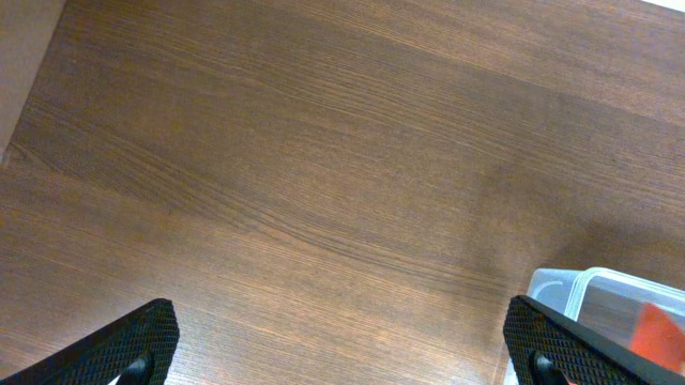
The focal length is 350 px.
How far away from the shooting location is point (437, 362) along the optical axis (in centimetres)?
39.0

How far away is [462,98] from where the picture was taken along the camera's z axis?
1.393 feet

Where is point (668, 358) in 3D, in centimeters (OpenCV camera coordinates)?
(36.7, 18.7, 39.2)

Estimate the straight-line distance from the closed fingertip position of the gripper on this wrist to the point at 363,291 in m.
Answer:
0.31

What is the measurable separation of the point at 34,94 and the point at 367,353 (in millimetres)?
508

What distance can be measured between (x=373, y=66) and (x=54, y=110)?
39.4cm

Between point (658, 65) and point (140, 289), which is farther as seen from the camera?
point (658, 65)

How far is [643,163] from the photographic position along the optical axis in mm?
417

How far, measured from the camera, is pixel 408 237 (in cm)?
40.5

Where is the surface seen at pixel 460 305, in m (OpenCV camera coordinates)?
(0.132, 0.128, 0.397)

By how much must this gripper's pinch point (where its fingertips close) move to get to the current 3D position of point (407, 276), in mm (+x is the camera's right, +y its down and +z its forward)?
(72, 61, 305)

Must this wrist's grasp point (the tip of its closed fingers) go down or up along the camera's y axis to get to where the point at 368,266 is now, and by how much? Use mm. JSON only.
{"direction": "down", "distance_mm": 50}

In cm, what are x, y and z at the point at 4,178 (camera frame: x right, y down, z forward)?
(-40.5, -1.9, 41.0)

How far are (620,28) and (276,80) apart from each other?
1.441 ft

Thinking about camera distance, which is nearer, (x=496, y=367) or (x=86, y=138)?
(x=496, y=367)

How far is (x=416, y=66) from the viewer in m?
0.43

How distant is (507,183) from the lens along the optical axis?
0.41 m

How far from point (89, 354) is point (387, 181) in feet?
1.20

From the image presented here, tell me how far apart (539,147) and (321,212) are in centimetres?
27.5

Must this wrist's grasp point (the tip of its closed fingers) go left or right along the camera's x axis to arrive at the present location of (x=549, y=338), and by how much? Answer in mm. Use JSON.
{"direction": "right", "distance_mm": 46}

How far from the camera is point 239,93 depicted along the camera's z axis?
1.391 feet

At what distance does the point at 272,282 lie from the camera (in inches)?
15.69

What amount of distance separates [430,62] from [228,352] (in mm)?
418

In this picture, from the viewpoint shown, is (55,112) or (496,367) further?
(55,112)

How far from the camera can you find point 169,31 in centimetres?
43.3
